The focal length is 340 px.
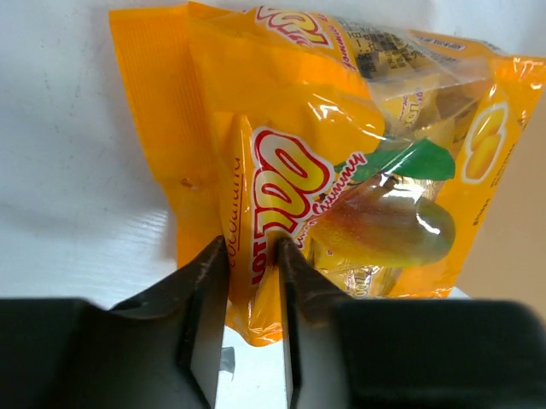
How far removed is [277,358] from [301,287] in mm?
198

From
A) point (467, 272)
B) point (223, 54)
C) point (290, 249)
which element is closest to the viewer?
point (223, 54)

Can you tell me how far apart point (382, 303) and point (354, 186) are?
90mm

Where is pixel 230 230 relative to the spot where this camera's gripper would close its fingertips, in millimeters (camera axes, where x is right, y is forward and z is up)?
(-7, -34, 9)

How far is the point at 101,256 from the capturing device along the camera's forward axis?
0.15 meters

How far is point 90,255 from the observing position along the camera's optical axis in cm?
15.0

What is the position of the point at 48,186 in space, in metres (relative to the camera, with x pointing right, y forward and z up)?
(-0.086, 0.130, 0.008)

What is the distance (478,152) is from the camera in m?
0.13

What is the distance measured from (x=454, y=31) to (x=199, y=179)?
0.597 ft

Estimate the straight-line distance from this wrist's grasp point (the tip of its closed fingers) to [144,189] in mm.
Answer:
55

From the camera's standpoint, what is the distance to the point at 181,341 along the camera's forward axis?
6.5 cm

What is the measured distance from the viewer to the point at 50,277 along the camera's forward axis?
14.6 centimetres

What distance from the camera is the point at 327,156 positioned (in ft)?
0.33

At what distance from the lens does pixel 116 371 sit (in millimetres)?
46

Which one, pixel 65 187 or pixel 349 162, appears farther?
pixel 65 187

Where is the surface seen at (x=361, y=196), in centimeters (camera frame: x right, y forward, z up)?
(3.7, 12.9, 0.4)

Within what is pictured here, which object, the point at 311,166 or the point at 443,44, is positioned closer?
the point at 311,166

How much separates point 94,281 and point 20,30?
0.10 meters

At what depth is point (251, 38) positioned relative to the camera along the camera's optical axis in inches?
3.53

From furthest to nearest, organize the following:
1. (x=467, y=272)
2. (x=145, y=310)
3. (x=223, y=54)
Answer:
(x=467, y=272)
(x=223, y=54)
(x=145, y=310)

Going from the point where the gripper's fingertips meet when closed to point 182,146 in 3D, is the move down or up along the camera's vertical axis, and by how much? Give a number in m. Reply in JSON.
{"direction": "up", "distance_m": 0.041}

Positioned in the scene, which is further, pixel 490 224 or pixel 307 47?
pixel 490 224

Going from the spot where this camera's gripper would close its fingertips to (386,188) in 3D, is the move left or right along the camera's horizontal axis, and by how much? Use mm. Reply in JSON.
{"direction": "right", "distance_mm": 52}

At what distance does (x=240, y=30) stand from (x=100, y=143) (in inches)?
2.87

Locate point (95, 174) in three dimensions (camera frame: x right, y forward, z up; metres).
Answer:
(-0.070, 0.137, 0.014)

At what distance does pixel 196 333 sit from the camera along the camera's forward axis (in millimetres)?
77

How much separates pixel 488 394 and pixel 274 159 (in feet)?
0.27
